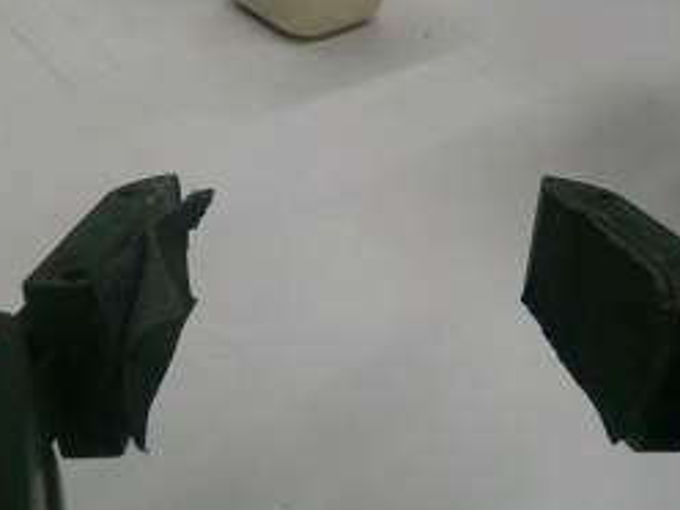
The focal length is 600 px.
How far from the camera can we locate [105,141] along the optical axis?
0.268 m

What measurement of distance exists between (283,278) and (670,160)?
23.7 centimetres

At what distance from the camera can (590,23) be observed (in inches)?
17.42

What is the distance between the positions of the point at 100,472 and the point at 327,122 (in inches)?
7.82

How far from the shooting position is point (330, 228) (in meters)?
0.252

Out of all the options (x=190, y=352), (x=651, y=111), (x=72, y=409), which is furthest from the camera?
(x=651, y=111)

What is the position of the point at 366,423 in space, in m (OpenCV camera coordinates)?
(0.008, 0.054, 0.192)

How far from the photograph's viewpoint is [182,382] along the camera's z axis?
192 millimetres

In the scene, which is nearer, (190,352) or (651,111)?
(190,352)

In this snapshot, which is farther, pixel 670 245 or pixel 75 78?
pixel 75 78

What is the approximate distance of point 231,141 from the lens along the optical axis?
282mm

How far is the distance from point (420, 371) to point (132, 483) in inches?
3.92

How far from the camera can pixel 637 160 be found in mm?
326

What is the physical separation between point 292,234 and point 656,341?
179mm

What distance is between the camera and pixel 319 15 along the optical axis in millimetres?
345

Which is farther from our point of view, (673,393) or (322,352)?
(322,352)

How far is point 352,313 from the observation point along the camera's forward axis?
0.222 m

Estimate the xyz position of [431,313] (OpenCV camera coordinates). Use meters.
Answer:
(0.035, 0.022, 0.228)

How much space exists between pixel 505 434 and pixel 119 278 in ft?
0.509

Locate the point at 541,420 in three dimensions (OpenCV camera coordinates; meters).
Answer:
(0.068, 0.056, 0.203)

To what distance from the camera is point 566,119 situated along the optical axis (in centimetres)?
34.2

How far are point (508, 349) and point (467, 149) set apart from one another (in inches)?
4.86

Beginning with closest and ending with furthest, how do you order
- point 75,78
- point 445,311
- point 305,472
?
point 305,472
point 445,311
point 75,78
